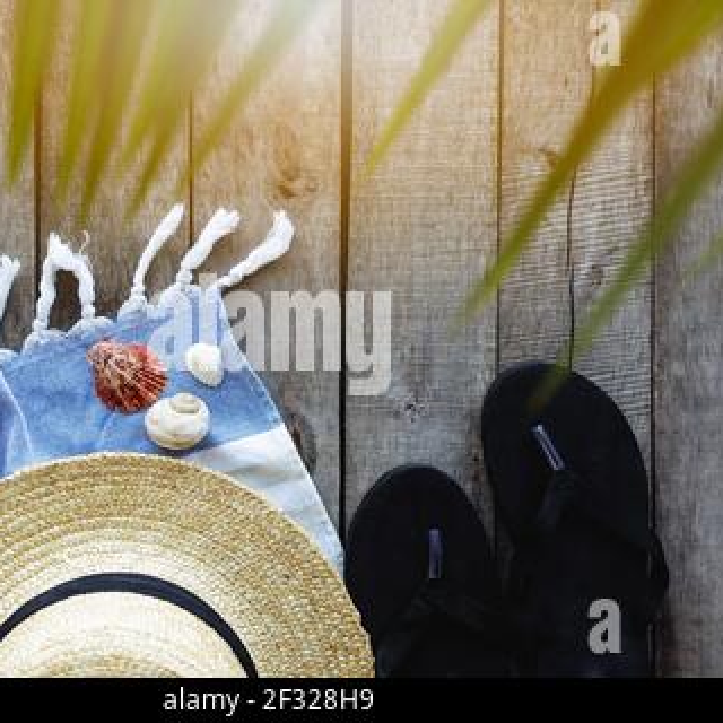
I'm checking: the white seashell @ (177, 423) further than 0.9 metres from the camera?
yes
Depth reading at pixel (324, 511) (m)? Digits only.
1.22
Need depth of the straw hat @ (109, 581) from the camera. Report lengths in m. Digits only.
1.11
How far is the black flip flop @ (575, 525) from me, looking through this camera (m)? Digits only.
1.23
Give me the depth of pixel (358, 608). Report lengths in m. Digits only.
1.21
